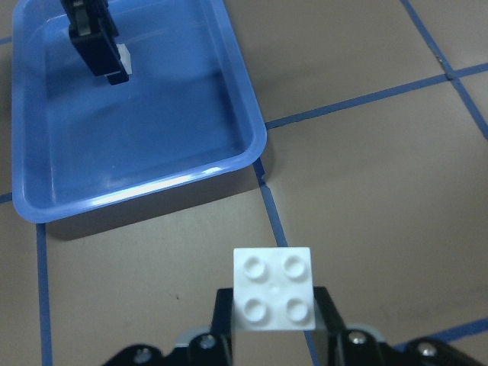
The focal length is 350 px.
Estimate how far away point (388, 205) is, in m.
0.35
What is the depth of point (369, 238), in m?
0.34
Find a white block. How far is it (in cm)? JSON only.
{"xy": [273, 285], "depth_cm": 14.0}
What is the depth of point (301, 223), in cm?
34.9
